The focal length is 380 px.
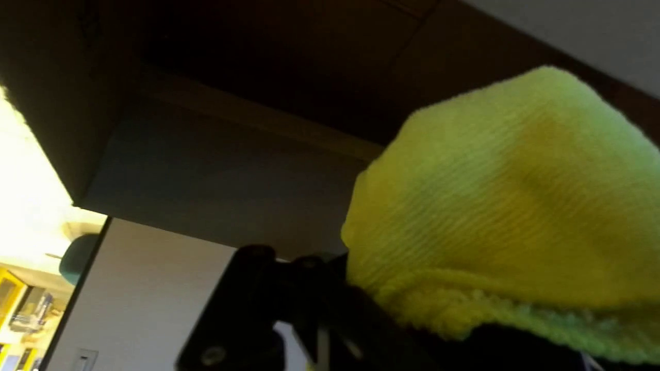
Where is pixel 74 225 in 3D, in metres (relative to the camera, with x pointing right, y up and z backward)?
(-2.320, -0.347, -3.414)

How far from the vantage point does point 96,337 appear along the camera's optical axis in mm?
1290

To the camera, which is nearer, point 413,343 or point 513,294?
point 413,343

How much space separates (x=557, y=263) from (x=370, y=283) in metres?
0.052

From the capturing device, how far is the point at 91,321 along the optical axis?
1307mm

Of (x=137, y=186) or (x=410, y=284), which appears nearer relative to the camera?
(x=410, y=284)

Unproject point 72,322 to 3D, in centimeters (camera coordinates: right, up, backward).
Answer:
(-88.7, -46.4, -129.6)

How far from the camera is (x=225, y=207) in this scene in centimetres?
45.8

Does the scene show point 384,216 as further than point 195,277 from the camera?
No

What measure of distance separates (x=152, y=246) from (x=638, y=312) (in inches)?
60.92

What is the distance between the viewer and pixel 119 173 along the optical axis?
430 mm

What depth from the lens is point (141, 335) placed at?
1.318 metres

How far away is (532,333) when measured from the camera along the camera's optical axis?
0.280 ft

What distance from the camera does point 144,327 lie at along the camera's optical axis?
1.329 m

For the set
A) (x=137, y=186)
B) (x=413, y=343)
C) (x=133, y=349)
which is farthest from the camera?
(x=133, y=349)

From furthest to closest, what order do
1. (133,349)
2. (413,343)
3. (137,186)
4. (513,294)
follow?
(133,349) → (137,186) → (513,294) → (413,343)

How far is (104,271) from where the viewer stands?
1373mm

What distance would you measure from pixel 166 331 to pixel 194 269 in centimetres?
22.6

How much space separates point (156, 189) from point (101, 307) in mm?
1154

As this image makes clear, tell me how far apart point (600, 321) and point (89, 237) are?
4103 mm

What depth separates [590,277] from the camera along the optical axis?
0.332 ft

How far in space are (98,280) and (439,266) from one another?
1553 millimetres

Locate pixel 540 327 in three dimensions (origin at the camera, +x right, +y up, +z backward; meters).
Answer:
(0.049, -0.033, -0.089)
